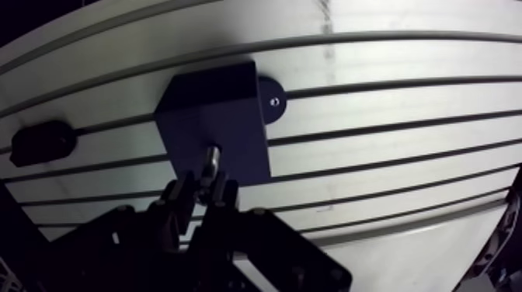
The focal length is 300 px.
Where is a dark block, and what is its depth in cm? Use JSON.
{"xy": [207, 115], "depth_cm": 19.9}
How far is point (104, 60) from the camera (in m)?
0.24
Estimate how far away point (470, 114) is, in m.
0.29
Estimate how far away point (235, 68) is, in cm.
24.0
